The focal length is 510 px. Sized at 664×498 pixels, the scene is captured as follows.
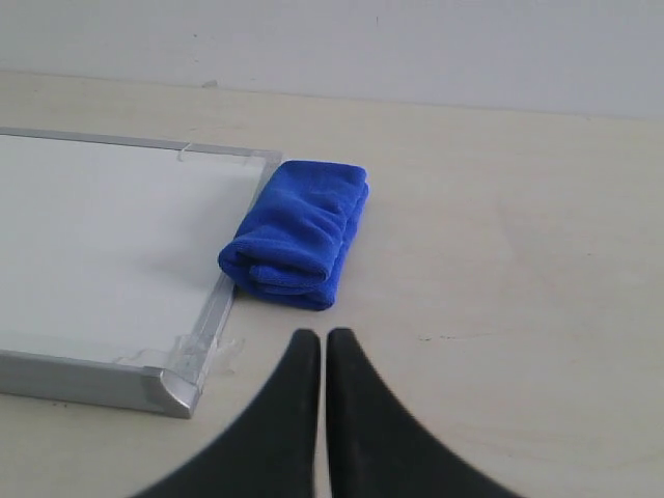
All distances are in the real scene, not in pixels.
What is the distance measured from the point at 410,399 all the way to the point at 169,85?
1.746ft

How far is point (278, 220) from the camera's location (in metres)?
0.391

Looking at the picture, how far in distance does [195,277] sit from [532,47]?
46.8 centimetres

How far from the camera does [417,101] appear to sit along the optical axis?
0.653 meters

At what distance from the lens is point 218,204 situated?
0.455 metres

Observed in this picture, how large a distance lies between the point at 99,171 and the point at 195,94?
20.3cm

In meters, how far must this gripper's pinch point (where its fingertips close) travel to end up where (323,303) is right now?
0.241

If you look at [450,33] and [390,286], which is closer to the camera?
[390,286]

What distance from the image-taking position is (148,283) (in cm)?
37.4

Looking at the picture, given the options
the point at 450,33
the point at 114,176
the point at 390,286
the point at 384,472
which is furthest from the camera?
the point at 450,33

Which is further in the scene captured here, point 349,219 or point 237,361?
point 349,219

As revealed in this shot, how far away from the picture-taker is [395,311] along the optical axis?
0.365 meters

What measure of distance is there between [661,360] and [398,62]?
1.402 feet

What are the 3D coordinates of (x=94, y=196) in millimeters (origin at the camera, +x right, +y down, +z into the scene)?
(-210, -27, 459)

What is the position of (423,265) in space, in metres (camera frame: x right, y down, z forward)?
(0.074, 0.030, 0.405)

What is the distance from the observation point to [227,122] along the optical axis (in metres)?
0.593

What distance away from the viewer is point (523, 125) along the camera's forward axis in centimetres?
61.9

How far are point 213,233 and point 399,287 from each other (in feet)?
0.522

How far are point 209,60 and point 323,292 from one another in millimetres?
418

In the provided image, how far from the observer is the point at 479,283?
39.0cm

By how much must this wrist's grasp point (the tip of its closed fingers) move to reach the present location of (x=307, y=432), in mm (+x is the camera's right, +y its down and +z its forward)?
(-3, -2, -45)

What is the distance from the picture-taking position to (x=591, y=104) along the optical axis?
2.071 ft

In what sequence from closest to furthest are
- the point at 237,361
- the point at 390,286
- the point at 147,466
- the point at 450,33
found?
the point at 147,466
the point at 237,361
the point at 390,286
the point at 450,33

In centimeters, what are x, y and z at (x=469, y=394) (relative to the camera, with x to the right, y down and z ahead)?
(8.4, 10.2, 31.3)

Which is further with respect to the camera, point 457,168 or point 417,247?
point 457,168

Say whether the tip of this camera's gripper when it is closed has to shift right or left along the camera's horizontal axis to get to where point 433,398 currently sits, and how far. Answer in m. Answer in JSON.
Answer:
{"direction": "right", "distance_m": 0.062}

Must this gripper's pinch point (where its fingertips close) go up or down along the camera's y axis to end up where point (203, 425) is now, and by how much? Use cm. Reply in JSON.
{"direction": "down", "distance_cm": 8.1}
